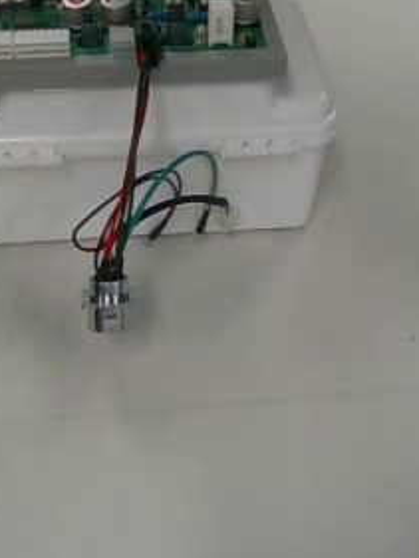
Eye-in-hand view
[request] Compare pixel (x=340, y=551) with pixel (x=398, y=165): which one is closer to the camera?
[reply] pixel (x=340, y=551)
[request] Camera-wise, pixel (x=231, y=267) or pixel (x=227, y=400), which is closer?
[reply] pixel (x=227, y=400)
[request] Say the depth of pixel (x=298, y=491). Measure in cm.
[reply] 43.5
